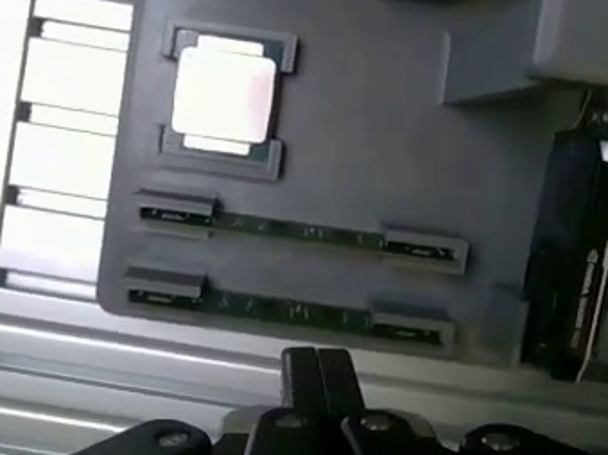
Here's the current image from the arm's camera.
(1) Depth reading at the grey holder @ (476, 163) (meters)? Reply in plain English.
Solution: In this image, the depth of the grey holder @ (476, 163) is roughly 0.323 m.
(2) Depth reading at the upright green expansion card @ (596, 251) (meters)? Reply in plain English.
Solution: In this image, the depth of the upright green expansion card @ (596, 251) is roughly 0.256 m.
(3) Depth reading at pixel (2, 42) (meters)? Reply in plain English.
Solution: In this image, the depth of pixel (2, 42) is roughly 0.315 m.
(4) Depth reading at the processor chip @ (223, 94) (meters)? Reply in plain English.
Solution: In this image, the depth of the processor chip @ (223, 94) is roughly 0.301 m.
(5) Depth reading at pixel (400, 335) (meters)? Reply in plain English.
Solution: In this image, the depth of pixel (400, 335) is roughly 0.314 m.
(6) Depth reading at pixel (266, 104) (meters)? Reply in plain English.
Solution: In this image, the depth of pixel (266, 104) is roughly 0.302 m.
